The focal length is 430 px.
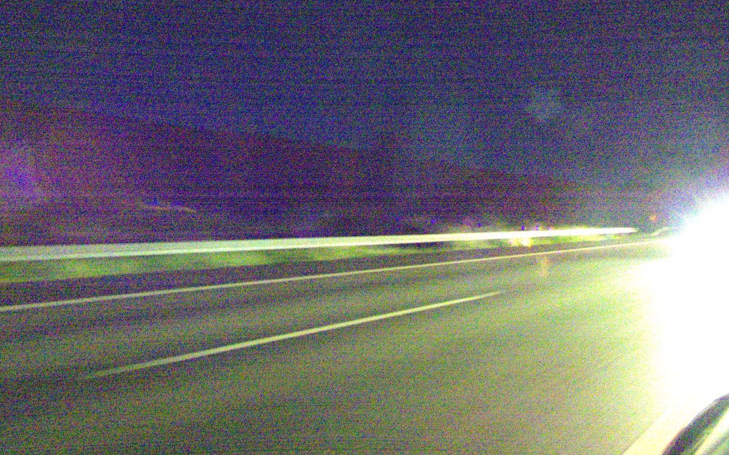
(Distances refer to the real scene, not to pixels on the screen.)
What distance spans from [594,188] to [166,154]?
4086cm

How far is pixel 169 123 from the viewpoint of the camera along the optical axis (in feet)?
53.6

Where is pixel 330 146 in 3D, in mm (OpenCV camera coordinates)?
(-1726, -3939, 21487)

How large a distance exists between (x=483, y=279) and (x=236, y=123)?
12.8 m

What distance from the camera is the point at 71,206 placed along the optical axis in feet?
46.9

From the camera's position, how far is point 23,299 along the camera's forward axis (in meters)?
7.12

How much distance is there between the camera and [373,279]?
9.80 m

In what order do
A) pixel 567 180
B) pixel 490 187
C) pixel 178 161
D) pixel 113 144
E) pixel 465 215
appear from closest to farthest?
pixel 113 144, pixel 178 161, pixel 465 215, pixel 490 187, pixel 567 180

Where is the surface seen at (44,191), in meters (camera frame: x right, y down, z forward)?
(-10.51, -1.12, 13.85)

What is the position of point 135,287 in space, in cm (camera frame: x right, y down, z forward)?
(-450, 114, 835)

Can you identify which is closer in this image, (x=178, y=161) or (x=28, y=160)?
(x=28, y=160)

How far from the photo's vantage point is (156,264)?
1118cm

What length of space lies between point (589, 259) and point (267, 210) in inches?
495

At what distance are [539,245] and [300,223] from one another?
39.8 ft

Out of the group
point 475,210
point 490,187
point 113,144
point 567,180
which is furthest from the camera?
point 567,180

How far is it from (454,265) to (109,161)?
40.9 feet

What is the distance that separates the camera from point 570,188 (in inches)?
1565

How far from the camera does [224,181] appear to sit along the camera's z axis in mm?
17921

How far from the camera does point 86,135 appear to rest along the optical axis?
47.8 feet

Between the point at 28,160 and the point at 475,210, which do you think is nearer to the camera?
the point at 28,160

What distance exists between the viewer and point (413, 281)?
9691mm

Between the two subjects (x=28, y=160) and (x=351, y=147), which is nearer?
(x=28, y=160)

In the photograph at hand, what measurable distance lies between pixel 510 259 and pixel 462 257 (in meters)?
1.62
